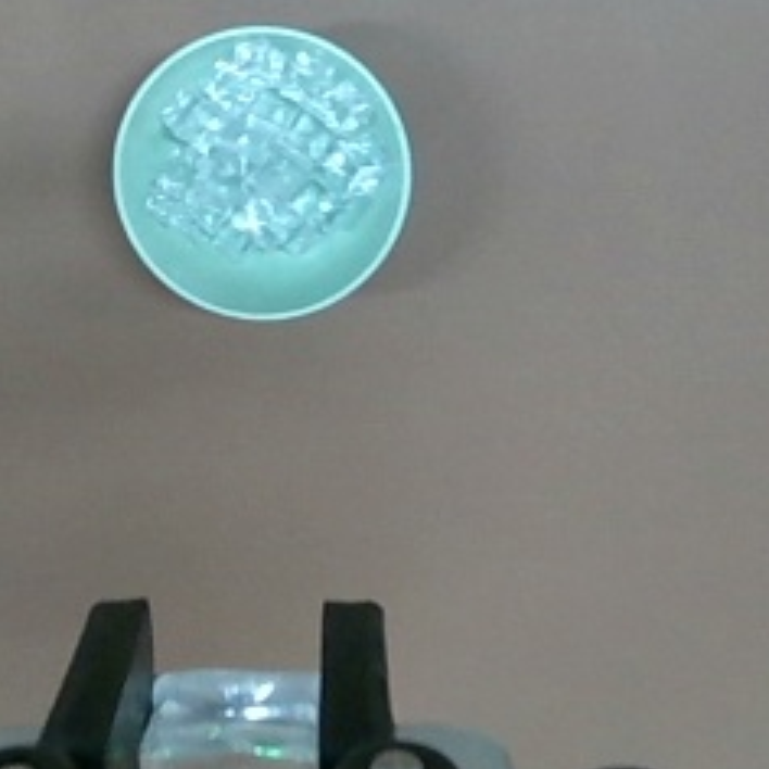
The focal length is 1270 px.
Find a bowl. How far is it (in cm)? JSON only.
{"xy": [262, 174], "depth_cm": 59.5}
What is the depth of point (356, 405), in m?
0.644
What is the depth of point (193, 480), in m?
0.654
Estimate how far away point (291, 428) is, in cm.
64.8
